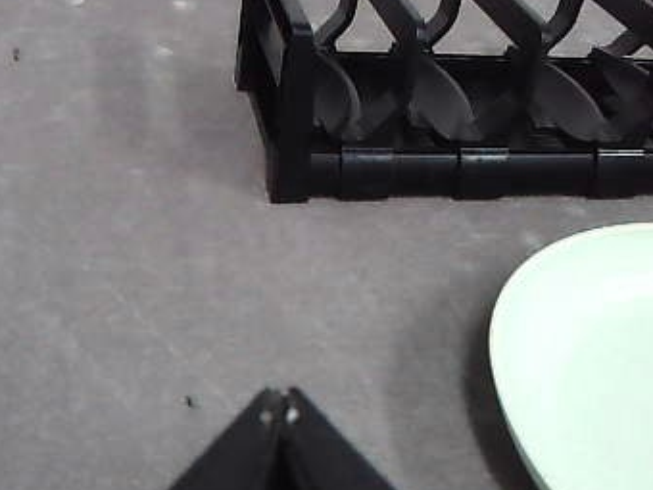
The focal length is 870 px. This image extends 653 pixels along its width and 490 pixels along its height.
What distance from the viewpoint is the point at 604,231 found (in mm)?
341

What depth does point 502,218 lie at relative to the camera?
38.8cm

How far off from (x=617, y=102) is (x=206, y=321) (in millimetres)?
259

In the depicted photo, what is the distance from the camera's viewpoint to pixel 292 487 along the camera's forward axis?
0.105m

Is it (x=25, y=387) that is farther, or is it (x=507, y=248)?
(x=507, y=248)

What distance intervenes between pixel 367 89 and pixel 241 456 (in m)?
0.341

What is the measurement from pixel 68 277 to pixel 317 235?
10.2 cm

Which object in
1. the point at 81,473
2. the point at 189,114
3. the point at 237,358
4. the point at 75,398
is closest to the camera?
the point at 81,473

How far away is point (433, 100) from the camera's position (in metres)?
0.420

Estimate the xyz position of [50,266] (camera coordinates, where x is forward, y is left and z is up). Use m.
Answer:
(0.315, 0.101, -0.008)

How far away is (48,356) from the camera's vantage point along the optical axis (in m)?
0.278

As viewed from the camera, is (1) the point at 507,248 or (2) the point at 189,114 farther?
(2) the point at 189,114

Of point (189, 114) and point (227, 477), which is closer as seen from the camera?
point (227, 477)

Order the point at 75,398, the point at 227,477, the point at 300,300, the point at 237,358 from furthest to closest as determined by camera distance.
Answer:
the point at 300,300 → the point at 237,358 → the point at 75,398 → the point at 227,477

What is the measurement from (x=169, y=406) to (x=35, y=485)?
47 mm

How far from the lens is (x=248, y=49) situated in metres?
0.438

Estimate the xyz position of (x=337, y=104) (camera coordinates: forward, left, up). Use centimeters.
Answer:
(40.2, -0.5, 6.5)

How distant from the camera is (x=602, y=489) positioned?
10.44 inches

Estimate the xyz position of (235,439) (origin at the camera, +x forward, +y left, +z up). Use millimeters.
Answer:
(110, 12, -25)

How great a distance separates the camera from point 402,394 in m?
0.290

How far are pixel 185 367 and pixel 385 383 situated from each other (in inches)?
2.63

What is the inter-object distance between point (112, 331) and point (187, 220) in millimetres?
73

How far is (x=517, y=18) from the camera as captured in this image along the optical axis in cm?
40.6
